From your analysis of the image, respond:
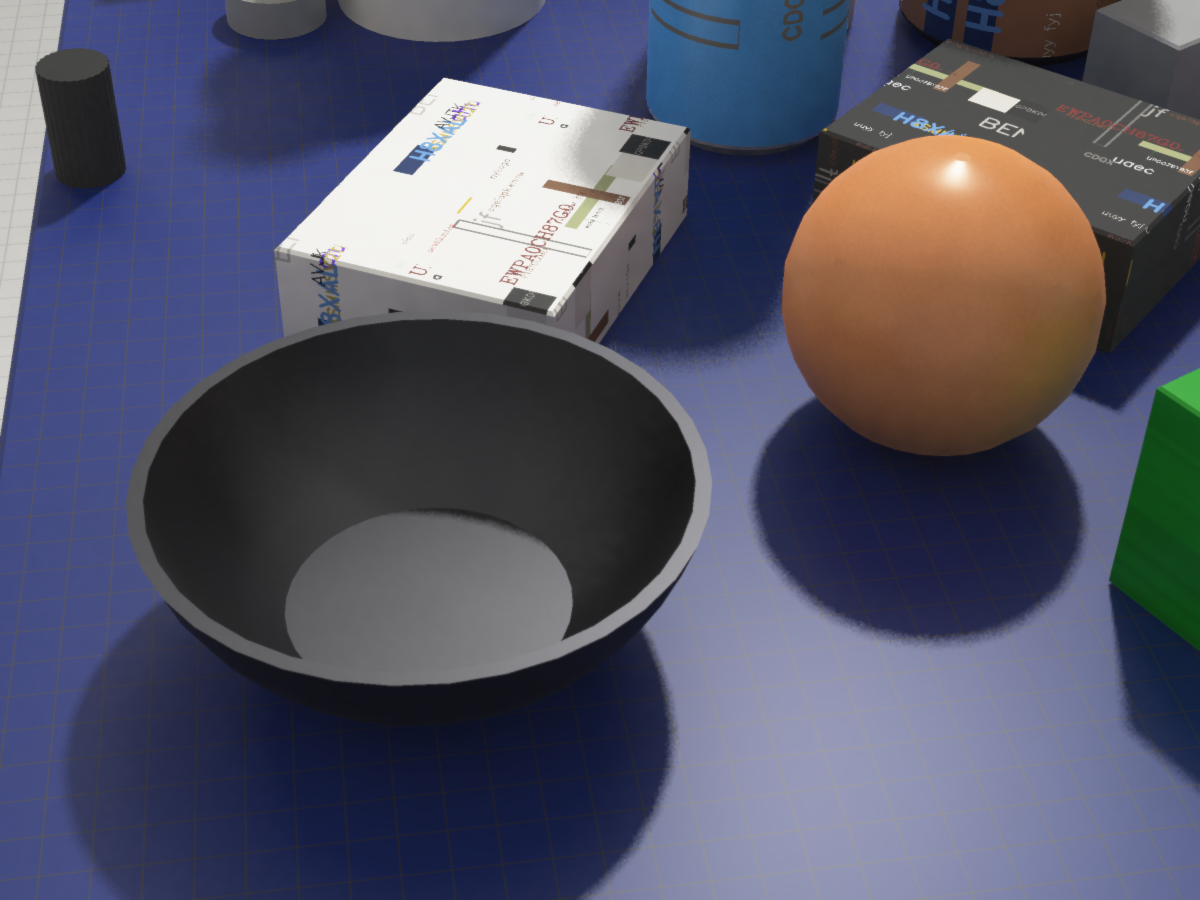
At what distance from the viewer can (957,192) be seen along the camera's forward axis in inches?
14.47

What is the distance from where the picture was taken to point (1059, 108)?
0.47 m

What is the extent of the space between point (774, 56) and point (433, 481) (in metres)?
0.17

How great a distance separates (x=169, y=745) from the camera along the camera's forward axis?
0.34 m

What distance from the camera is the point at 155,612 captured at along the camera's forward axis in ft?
1.20

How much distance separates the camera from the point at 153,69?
0.54 m

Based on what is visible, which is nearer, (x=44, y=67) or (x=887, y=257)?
(x=887, y=257)

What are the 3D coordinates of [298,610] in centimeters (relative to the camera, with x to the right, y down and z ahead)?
(-5.8, 3.1, 36.2)

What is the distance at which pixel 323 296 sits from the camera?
0.42 m

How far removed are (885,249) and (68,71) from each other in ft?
0.74

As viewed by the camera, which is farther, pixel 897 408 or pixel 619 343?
pixel 619 343

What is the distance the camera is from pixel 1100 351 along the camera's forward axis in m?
0.44

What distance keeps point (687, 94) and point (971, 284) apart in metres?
0.16

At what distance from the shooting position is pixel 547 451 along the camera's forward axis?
15.08 inches

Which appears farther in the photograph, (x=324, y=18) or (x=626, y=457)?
(x=324, y=18)

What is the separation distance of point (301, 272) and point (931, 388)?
0.14 metres

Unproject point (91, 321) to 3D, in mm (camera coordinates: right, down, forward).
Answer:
(-119, -30, 442)
